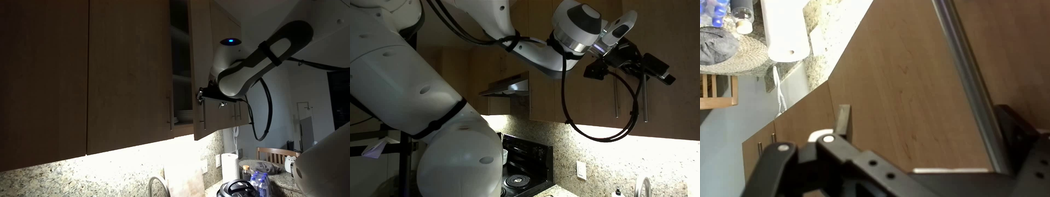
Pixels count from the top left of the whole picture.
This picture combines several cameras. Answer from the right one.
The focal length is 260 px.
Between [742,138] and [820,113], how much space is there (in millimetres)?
1625

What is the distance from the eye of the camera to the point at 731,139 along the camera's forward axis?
2062mm

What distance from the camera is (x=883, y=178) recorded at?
85mm

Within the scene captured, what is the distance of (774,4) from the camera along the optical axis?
0.977m

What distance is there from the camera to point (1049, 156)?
0.098 meters

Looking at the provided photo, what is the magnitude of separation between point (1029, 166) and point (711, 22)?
111.0 cm

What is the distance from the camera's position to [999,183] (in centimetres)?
9.2

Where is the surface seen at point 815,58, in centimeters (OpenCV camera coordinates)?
(-26.6, -17.9, 113.3)

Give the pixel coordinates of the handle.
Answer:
[961, 58]

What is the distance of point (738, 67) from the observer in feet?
4.433

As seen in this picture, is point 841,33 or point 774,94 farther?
point 774,94

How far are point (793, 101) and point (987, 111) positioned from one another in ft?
4.052

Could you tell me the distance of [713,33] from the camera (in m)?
0.985

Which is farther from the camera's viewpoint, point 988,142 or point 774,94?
point 774,94

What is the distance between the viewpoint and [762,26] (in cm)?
109.7

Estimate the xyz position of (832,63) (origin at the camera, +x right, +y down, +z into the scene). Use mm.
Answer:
(-170, -140, 1020)

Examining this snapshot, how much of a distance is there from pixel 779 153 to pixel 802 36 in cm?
96.3

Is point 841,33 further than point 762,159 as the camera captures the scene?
Yes
